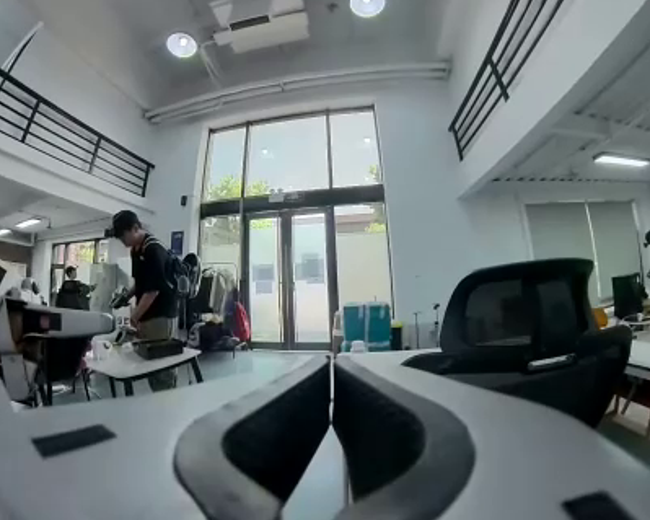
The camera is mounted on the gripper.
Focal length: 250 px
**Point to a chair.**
(533, 326)

